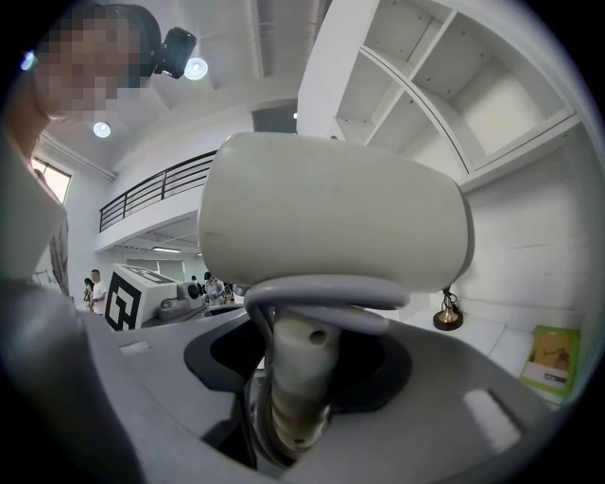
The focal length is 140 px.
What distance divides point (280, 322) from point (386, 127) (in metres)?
0.666

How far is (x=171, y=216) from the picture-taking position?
6.589 feet

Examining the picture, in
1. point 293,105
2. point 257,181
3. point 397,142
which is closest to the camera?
point 257,181

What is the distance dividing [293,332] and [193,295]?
0.495ft

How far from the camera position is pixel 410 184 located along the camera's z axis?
5.2 centimetres

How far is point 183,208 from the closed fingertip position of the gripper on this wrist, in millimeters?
2869

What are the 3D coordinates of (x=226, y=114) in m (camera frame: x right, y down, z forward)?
(-1.855, -3.033, 2.603)

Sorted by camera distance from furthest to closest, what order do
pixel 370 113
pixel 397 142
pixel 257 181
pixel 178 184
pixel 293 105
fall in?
pixel 293 105 → pixel 178 184 → pixel 370 113 → pixel 397 142 → pixel 257 181

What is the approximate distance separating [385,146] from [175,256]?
7.183 meters

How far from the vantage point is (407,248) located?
0.172 ft

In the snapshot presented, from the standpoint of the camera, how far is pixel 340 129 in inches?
25.44

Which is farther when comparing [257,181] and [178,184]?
[178,184]

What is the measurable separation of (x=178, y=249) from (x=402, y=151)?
20.081ft

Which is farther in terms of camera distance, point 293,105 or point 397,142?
point 293,105

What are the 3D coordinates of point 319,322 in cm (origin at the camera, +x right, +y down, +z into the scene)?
(0.8, 4.0, 6.1)

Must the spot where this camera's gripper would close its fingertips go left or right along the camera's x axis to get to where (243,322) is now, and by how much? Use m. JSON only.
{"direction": "left", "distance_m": 0.023}

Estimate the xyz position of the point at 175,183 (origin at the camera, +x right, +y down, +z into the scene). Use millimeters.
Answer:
(-2687, -1153, 2329)

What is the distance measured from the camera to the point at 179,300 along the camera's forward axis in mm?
121

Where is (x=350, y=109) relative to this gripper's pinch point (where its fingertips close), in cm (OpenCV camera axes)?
(27.2, -76.1, 49.5)

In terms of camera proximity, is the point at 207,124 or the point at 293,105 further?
the point at 293,105

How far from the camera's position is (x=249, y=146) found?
0.052 metres

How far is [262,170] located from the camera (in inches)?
1.97

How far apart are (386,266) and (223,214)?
2.70 inches

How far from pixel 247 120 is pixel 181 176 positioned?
2.074 m

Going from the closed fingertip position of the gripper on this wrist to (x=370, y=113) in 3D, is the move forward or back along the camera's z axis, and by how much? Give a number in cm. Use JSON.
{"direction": "forward", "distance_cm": 52.5}

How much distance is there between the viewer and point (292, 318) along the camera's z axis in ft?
0.203

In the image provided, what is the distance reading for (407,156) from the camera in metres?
0.546
